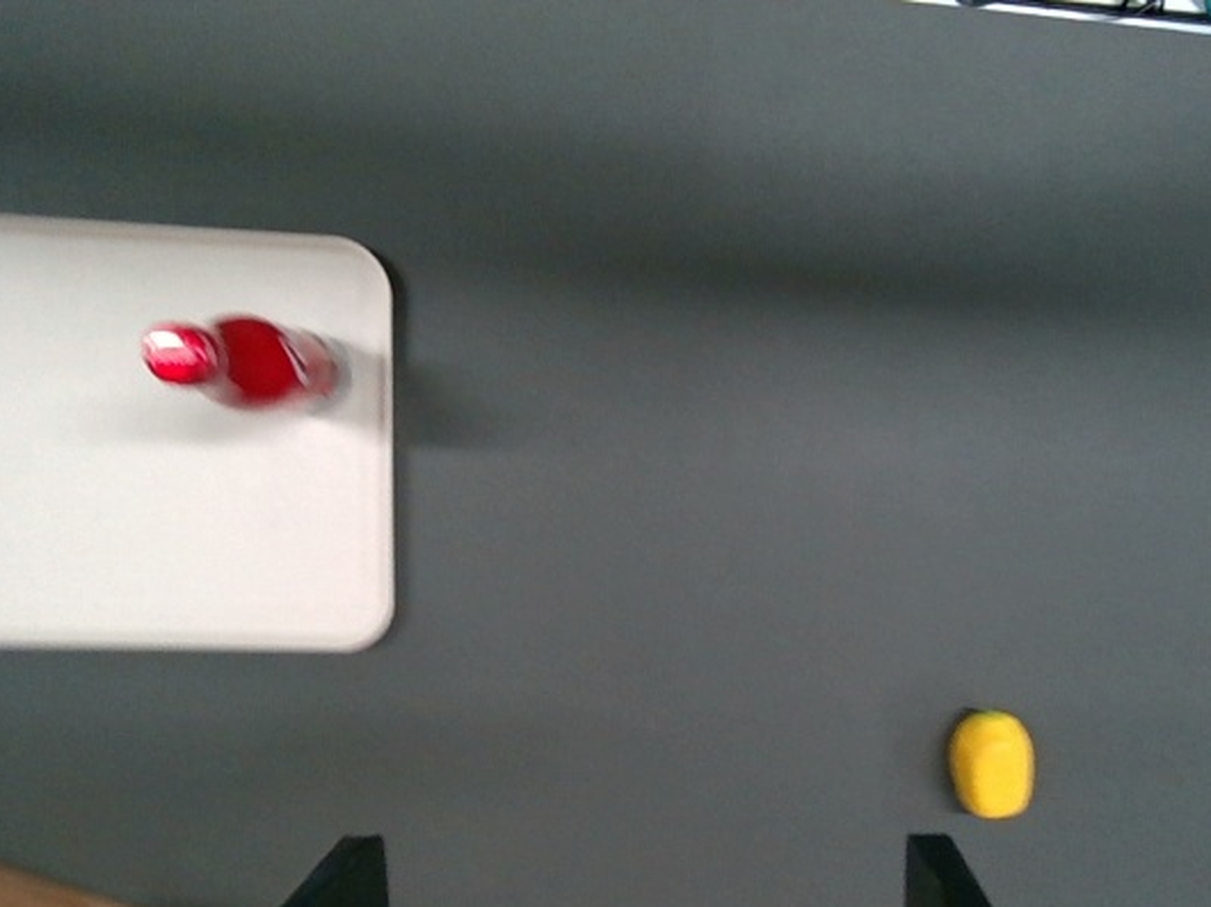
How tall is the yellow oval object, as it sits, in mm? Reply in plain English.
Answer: I'd say 42 mm.
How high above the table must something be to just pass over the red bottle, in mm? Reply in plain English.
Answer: Its top is 192 mm up.
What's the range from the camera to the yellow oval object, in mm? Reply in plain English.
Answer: Looks like 618 mm.
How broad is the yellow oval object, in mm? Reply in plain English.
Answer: Just about 58 mm.
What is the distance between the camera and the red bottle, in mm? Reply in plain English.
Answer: Somewhere near 420 mm.
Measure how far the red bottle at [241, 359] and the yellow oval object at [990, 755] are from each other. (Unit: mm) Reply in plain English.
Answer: roughly 526 mm
